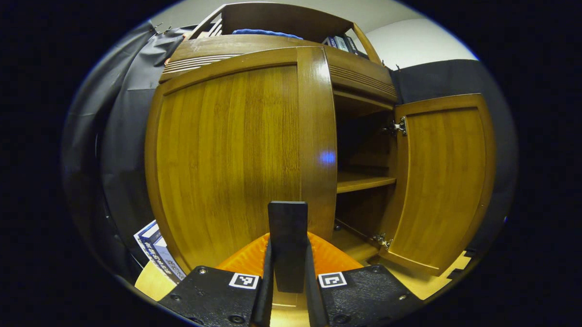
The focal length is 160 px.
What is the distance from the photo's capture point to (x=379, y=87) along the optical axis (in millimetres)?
282

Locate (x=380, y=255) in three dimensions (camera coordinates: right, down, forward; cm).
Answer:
(28.8, 33.4, 34.6)

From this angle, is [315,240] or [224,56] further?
[224,56]

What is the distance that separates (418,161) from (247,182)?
0.35 metres

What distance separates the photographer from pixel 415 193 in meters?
0.26

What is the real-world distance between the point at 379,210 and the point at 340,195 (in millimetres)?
238

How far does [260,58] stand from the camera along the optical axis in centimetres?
12.7

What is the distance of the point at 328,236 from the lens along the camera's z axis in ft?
0.45

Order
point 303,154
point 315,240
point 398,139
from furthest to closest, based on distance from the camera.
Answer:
point 398,139
point 303,154
point 315,240

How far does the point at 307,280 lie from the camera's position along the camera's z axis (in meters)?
0.06

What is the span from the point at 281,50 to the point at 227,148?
13.6 centimetres

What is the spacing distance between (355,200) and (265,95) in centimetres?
51.8

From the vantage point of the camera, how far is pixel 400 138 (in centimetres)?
30.0

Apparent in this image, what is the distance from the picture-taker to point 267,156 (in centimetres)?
13.8

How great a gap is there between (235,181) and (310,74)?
0.456 ft

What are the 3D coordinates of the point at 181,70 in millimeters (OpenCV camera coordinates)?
(-182, -179, 162)

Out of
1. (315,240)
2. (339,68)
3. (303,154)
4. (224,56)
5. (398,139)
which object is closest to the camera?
(315,240)

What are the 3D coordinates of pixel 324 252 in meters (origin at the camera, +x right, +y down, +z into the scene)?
(0.024, 0.073, 0.093)

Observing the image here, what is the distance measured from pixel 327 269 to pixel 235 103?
16.9 cm

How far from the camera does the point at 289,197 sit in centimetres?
14.4

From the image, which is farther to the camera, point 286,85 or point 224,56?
point 224,56

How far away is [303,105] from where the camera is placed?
131mm

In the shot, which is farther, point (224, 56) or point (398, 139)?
point (398, 139)
